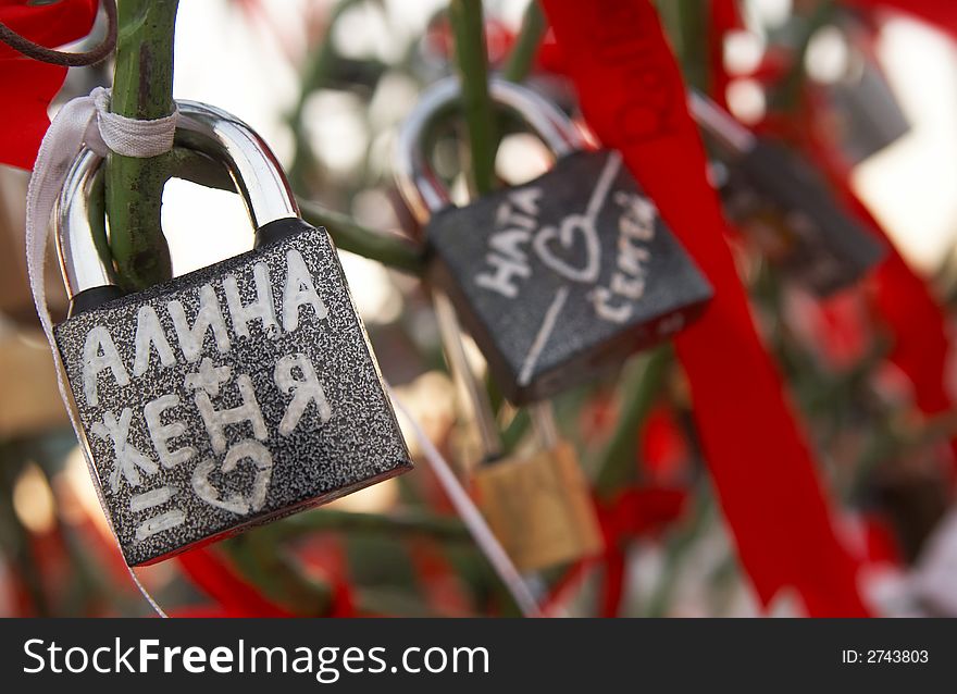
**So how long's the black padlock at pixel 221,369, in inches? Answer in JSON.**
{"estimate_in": 3.1}

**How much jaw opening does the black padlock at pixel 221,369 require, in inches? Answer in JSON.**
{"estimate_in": 2.2}

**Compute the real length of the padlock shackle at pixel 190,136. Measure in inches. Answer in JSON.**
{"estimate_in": 1.8}

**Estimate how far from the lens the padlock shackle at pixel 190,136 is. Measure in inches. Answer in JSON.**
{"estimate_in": 11.9}

